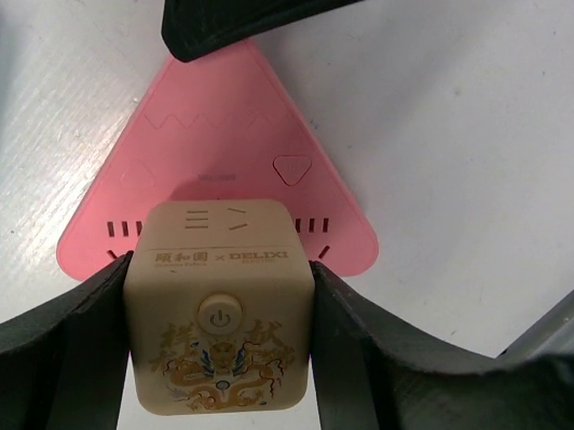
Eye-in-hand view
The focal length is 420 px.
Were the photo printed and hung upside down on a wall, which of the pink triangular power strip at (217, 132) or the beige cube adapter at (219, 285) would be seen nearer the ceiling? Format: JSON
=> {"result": "the beige cube adapter"}
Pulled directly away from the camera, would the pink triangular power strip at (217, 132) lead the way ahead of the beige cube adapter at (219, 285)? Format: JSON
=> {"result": "yes"}
